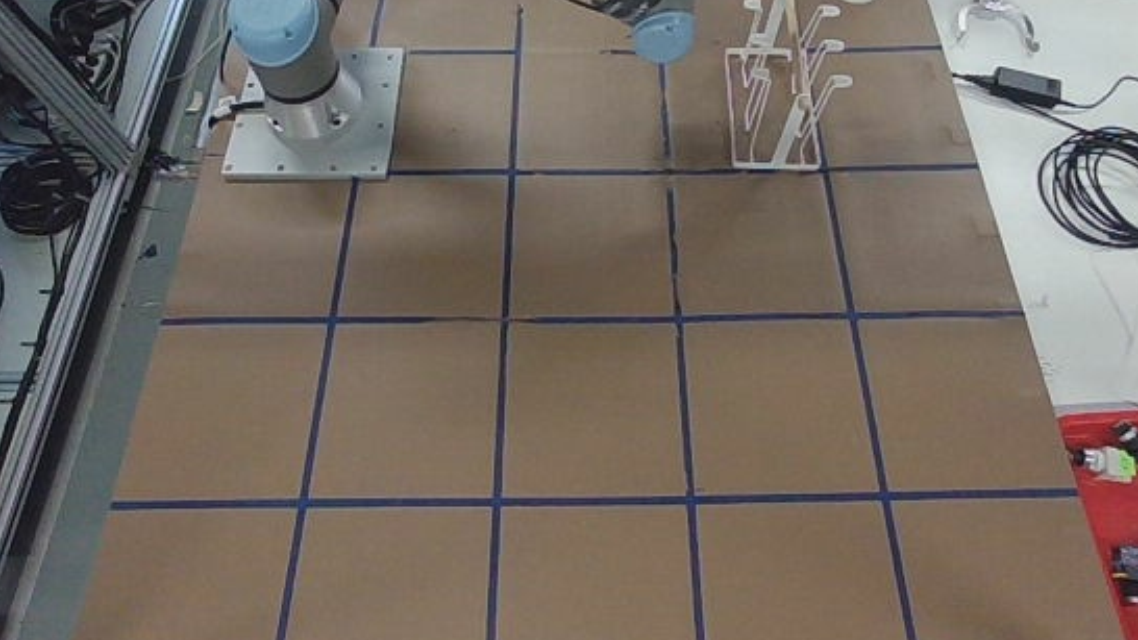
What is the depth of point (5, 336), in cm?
175.4
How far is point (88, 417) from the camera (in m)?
1.812
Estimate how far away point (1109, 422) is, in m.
1.030
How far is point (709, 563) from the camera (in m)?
0.909
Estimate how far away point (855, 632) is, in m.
0.869
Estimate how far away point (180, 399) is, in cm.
100.8
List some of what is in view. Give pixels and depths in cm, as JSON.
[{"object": "coiled black cable", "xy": [1109, 186], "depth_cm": 123.6}]
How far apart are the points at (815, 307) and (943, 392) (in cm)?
19.0
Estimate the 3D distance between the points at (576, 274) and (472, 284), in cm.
14.8
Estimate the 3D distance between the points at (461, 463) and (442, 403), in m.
0.082
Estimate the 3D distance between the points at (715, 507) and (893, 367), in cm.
30.5
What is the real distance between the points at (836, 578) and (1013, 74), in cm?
91.1
